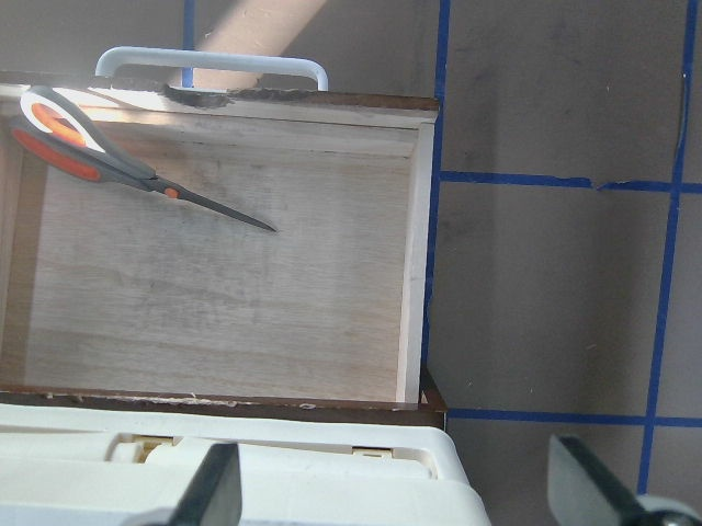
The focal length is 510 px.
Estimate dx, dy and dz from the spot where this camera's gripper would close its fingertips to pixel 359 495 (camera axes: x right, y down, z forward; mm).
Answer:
(-9, 44, 63)

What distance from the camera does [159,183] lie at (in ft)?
1.209

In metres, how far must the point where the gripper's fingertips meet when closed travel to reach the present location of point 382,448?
0.116

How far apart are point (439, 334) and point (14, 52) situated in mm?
490

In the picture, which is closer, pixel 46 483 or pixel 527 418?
pixel 46 483

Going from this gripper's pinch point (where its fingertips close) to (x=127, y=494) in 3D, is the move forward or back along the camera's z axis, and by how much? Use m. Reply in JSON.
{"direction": "forward", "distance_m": 0.054}

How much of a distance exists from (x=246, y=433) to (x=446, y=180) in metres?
0.314

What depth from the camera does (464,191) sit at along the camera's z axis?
0.492m

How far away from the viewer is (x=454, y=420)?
0.513 metres

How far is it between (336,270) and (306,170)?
0.080 meters

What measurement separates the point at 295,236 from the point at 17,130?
0.686ft

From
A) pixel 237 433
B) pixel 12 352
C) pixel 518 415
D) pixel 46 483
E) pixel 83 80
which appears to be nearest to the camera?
pixel 46 483

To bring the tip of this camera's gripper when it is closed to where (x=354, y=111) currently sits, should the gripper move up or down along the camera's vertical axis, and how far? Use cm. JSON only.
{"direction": "up", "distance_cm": 15.9}

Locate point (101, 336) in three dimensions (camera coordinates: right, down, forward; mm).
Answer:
(-187, 54, 380)

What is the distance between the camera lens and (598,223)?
0.495 m

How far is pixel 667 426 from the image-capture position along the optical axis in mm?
513

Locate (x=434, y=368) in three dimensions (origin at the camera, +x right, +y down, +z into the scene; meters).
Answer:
(0.082, 0.104, 0.508)

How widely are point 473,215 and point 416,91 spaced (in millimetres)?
130

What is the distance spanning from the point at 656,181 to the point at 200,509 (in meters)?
0.519

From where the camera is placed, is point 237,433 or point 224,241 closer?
point 237,433

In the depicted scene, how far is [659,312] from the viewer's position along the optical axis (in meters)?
0.503

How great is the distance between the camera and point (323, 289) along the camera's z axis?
38.5 cm

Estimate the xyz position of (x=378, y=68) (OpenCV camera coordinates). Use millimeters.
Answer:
(25, -186, 481)

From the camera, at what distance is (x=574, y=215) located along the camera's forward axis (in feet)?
1.621

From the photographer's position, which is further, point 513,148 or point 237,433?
point 513,148

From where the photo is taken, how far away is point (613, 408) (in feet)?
1.677

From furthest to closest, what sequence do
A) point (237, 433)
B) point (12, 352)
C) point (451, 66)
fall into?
point (451, 66), point (12, 352), point (237, 433)
